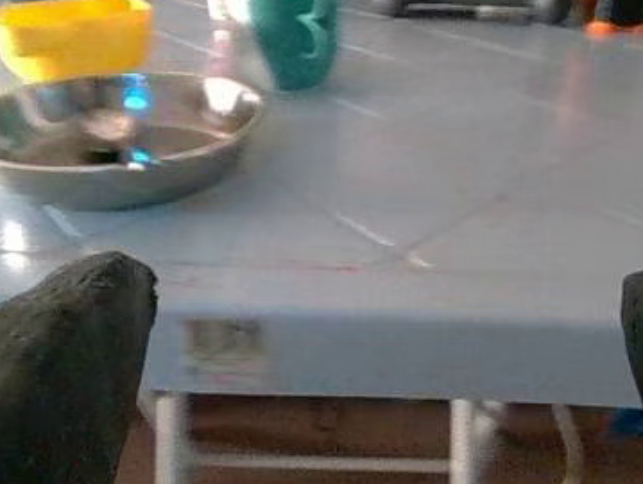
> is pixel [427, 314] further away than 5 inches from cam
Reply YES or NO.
YES
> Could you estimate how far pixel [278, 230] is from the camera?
12.8 inches
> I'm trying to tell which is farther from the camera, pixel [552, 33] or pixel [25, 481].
pixel [552, 33]
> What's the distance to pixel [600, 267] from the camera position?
11.4 inches
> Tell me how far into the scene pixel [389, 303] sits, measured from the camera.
10.7 inches
